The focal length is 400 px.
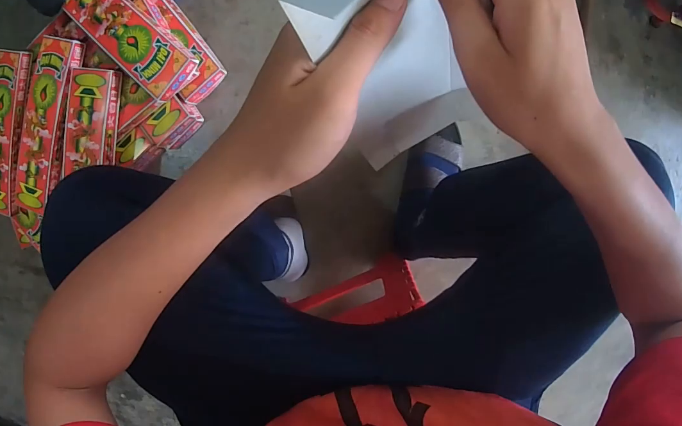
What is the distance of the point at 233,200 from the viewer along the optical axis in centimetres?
19.9

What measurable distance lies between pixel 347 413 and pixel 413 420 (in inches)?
2.38

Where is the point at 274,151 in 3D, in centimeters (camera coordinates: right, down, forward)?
(-3.1, -2.8, 18.2)

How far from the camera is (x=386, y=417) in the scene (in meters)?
0.294

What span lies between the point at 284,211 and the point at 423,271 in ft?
1.040

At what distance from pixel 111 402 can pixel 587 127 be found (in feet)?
3.580

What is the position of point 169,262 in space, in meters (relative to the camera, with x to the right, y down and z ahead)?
(-0.097, 0.030, 0.209)

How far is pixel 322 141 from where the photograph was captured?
0.178 m

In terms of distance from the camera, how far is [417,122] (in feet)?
1.272

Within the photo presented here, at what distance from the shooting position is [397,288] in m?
0.641

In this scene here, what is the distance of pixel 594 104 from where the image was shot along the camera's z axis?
173 millimetres

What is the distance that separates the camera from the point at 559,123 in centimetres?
17.4

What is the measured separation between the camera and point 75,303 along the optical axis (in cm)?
20.5

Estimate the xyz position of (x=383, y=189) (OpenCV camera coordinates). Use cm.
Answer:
(8.3, -4.5, 76.6)

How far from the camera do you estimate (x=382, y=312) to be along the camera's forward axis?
1.934 ft
